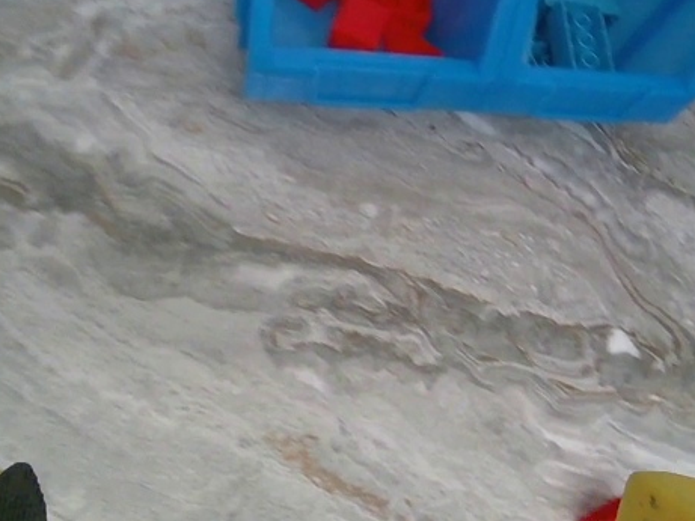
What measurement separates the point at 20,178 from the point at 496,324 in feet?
0.96

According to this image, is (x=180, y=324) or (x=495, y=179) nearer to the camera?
(x=180, y=324)

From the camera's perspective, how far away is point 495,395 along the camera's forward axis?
0.34 metres

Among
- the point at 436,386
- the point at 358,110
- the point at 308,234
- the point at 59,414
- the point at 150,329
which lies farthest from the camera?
the point at 358,110

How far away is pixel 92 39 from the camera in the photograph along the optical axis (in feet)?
1.25

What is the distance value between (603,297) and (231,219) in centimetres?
24.3

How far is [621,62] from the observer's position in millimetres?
461

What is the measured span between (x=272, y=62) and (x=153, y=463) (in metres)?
0.23

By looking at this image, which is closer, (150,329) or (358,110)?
(150,329)

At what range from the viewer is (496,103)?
1.297 feet

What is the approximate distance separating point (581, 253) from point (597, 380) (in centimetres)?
8.6

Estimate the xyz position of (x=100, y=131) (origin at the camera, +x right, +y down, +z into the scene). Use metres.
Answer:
(-0.150, -0.078, 0.354)

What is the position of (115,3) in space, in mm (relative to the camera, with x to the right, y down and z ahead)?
(-158, -175, 398)

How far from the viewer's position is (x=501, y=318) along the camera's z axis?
0.36 meters

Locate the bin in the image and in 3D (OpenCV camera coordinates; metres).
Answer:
(430, 83), at (0.050, -0.108, 0.368)

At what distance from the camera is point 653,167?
1.479 feet

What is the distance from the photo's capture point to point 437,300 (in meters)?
0.36

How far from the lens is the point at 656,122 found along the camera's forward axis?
0.44 metres
